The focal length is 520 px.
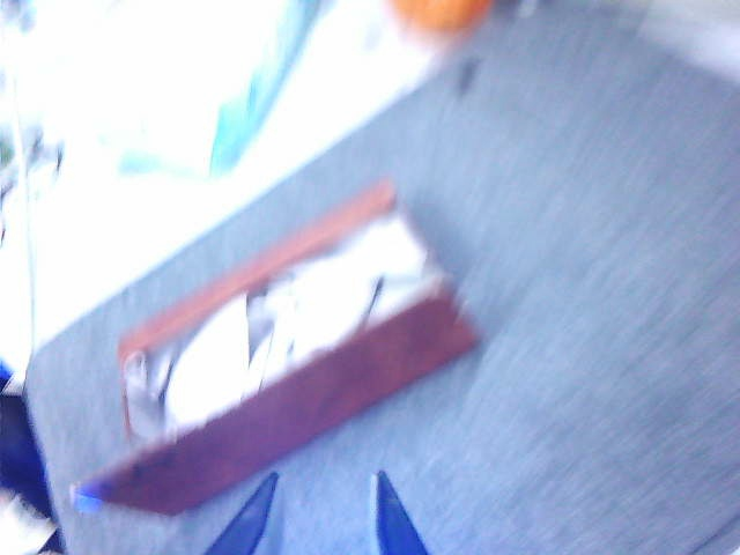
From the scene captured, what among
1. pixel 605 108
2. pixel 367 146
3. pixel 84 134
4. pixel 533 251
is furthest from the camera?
pixel 84 134

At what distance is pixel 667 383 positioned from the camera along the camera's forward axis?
0.201m

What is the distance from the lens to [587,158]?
0.852ft

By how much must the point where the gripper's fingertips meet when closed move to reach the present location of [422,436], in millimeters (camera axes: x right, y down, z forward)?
(28, 30, 126)

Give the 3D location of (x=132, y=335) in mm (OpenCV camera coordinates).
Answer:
(-124, 31, 269)

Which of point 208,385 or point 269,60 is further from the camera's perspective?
point 269,60

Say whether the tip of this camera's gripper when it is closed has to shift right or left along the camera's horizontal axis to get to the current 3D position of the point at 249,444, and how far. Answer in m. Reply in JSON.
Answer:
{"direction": "left", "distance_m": 0.043}

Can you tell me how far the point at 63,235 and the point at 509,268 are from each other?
13.33 inches

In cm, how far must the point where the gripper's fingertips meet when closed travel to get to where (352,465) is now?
13.7

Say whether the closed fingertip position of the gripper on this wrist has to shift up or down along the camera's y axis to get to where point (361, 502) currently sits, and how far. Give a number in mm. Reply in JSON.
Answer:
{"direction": "down", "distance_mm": 56}

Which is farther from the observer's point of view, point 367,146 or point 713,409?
point 367,146

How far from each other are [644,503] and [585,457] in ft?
0.078

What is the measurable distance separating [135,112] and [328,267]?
0.225 metres

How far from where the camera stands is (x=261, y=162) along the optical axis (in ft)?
1.234

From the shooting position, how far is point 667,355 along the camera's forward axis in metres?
0.205

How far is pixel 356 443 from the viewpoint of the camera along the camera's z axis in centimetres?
22.9

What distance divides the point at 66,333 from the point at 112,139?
15.5 cm

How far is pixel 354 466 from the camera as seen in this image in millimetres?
225

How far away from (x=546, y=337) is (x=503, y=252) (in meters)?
0.047

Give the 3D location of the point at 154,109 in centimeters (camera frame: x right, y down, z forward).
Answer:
(-15.9, -11.9, 37.7)

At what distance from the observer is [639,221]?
0.235 metres

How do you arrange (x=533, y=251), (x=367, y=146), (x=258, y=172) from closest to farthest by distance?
(x=533, y=251)
(x=367, y=146)
(x=258, y=172)

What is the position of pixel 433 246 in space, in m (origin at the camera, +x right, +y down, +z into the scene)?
(0.029, -0.015, 0.268)

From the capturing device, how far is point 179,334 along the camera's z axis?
0.262 m

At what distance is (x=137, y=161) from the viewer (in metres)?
0.395

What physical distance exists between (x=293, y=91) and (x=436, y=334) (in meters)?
0.273

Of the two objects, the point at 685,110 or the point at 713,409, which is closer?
the point at 713,409
